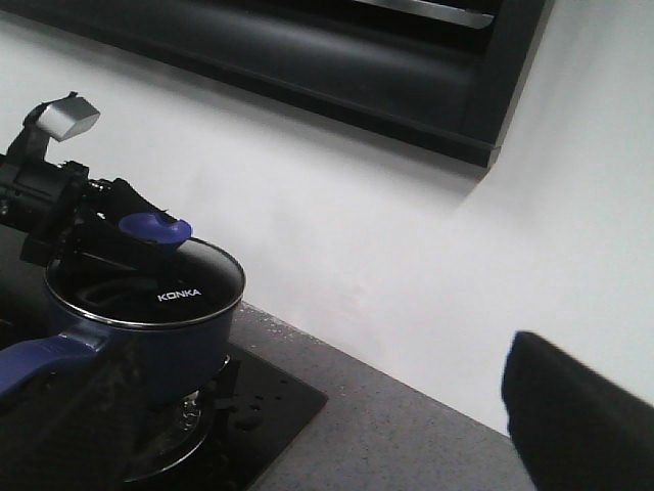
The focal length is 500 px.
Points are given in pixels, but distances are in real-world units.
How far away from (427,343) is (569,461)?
562 mm

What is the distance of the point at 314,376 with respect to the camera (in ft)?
2.03

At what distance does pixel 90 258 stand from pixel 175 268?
2.81 inches

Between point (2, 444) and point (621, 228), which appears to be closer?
point (2, 444)

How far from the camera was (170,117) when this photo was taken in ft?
2.39

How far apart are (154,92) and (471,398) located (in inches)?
23.71

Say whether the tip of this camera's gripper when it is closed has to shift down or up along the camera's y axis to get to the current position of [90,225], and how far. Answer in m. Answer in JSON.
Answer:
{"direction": "up", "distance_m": 0.039}

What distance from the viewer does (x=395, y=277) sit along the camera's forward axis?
625 millimetres

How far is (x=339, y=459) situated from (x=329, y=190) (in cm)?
31.2

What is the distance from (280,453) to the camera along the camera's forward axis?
500mm

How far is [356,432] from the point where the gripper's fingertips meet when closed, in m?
0.47

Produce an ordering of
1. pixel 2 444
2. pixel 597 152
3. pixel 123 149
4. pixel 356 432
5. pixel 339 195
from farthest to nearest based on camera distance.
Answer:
1. pixel 123 149
2. pixel 339 195
3. pixel 356 432
4. pixel 597 152
5. pixel 2 444

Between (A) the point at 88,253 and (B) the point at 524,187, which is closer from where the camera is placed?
(A) the point at 88,253

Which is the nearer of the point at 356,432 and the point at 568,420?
the point at 568,420

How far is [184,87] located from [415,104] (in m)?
0.35

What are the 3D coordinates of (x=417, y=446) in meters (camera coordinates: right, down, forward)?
(0.095, 0.232, 0.553)

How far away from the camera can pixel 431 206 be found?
1.912 ft

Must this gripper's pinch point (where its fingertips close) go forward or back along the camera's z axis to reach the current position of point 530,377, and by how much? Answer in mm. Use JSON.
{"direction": "back", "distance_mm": 25}

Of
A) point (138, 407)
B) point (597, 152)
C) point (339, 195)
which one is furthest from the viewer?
point (339, 195)

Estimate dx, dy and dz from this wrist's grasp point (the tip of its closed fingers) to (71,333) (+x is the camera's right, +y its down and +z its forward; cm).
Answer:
(-19.9, 4.4, 26.8)

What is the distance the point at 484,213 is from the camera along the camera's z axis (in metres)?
0.56

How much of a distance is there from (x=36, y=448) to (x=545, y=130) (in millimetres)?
531

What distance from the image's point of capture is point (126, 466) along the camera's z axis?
91mm

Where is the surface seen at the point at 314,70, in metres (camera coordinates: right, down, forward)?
(-0.019, -0.185, 0.565)

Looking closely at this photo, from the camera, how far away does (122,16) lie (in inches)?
26.31

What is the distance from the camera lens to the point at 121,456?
0.09m

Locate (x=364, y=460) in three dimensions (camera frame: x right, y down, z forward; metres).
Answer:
(0.034, 0.232, 0.518)
